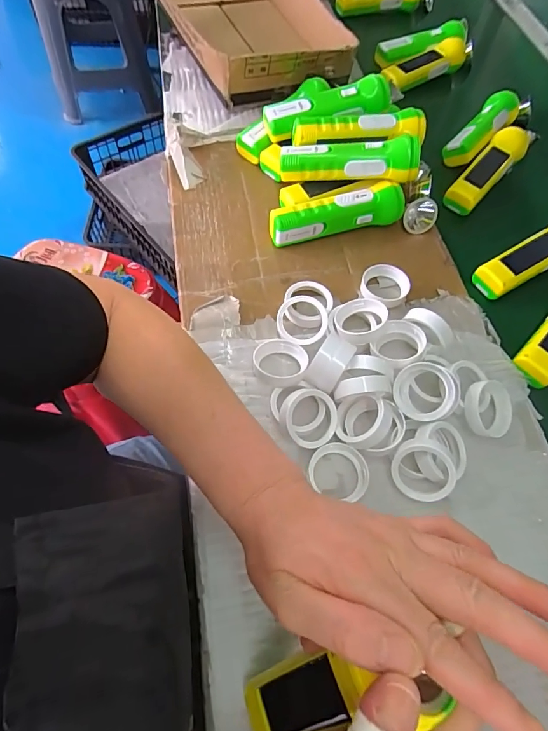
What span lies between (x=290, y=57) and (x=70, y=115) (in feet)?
4.583

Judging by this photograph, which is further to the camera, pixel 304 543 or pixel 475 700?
pixel 304 543

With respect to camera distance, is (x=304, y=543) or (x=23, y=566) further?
(x=304, y=543)

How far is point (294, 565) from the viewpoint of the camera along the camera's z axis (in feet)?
0.665

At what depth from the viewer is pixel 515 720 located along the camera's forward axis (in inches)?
6.22

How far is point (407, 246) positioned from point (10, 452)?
1.491 ft

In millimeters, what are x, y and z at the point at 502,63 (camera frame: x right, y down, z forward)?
(443, -586, 767)

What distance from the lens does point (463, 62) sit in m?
0.598

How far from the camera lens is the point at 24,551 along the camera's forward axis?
17.4 centimetres

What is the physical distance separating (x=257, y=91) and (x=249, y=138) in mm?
96

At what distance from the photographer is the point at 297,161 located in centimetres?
46.0

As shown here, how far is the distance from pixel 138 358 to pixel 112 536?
118mm

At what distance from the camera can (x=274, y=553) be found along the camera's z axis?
21.1 cm

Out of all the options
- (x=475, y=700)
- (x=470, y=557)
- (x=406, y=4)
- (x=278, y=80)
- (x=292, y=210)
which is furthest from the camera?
(x=406, y=4)

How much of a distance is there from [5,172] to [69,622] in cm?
198.0

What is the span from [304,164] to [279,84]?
0.182 meters

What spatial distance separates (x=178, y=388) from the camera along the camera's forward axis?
0.277 metres

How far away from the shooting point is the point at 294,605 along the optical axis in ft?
0.639

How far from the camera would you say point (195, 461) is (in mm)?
269

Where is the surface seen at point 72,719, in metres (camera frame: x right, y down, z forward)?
(-0.077, 0.135, 0.161)

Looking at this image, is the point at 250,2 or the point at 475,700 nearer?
the point at 475,700

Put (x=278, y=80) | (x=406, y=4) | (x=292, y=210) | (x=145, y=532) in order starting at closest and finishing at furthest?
(x=145, y=532), (x=292, y=210), (x=278, y=80), (x=406, y=4)

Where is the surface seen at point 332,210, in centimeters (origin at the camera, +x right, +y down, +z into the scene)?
(6.6, -17.6, 45.5)
